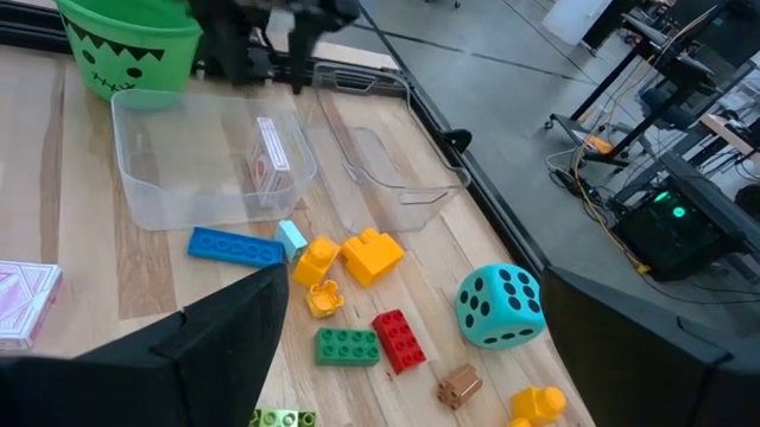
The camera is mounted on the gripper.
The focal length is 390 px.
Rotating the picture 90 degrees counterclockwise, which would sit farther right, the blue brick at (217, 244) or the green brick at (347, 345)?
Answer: The green brick.
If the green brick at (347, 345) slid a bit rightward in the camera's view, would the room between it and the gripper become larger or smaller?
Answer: Smaller.
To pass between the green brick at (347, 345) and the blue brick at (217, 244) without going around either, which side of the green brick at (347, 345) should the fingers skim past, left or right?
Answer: Left.
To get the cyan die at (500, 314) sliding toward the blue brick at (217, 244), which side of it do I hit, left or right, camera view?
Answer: Right.
